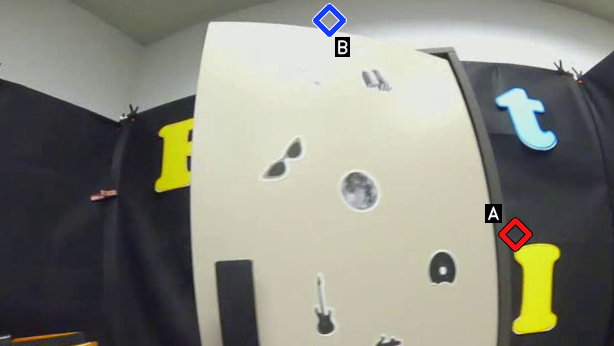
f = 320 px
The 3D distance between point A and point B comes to 46 inches.
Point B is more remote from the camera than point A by 20 inches.
